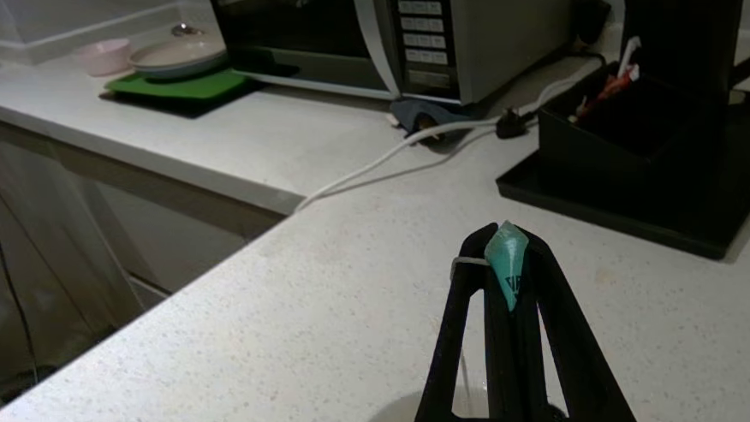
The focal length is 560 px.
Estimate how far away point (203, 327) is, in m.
0.484
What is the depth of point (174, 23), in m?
1.532
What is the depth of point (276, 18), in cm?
83.6
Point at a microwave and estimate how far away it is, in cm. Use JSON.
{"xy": [381, 28], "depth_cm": 71.5}
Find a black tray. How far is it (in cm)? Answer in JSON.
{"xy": [685, 208], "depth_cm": 53.8}
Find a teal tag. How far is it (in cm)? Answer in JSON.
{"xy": [507, 246], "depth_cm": 10.6}
